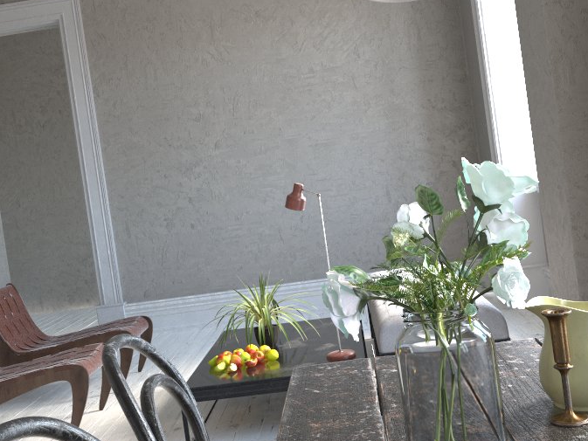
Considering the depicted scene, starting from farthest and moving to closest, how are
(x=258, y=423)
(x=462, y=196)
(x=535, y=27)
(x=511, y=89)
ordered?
(x=511, y=89) > (x=258, y=423) > (x=535, y=27) > (x=462, y=196)

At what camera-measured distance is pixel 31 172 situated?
9.03 m

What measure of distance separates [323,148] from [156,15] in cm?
181

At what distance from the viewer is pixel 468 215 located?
6.44 metres

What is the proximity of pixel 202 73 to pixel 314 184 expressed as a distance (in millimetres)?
1336

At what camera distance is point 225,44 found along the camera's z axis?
647 centimetres

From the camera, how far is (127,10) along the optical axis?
256 inches

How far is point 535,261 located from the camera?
5.58 m

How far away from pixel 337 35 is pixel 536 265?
2.47 m

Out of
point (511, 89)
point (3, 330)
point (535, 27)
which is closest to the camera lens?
point (535, 27)

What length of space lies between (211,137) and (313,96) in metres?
0.92

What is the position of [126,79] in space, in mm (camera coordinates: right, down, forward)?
(-1428, -1205, 6539)

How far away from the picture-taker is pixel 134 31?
21.4 feet

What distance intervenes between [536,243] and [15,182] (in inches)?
241

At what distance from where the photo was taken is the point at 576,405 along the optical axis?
1.21 m

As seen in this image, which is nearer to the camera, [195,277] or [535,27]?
[535,27]

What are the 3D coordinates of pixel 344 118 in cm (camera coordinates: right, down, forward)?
(42, -85, 645)

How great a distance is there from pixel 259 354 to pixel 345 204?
2917 millimetres

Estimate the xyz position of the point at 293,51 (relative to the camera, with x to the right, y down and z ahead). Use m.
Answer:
(-0.01, -1.41, 6.45)

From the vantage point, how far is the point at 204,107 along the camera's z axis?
21.4 ft

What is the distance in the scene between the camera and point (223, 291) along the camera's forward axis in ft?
21.7

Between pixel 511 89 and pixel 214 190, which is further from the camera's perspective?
pixel 214 190

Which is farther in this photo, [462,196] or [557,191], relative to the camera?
[557,191]
